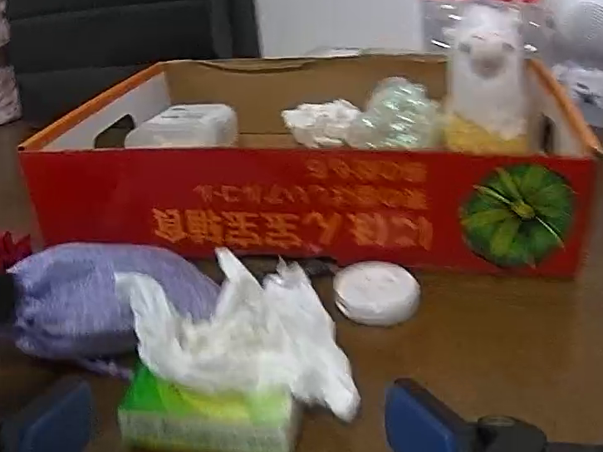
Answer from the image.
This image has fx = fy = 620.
To narrow the gap between the green tissue pack and the white tissue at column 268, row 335 by nudging only the white tissue, which side of the white tissue do you touch, left or right, in the camera's view?
a: right b: left
a
If the wrist camera were rolled a half turn about its viewing axis before the shot, which side of the white tissue would the green tissue pack appear on, right or left?
a: left b: right
b
Treated as a south-up map, would the green tissue pack lie to the south of the white tissue?
a: no b: yes
a
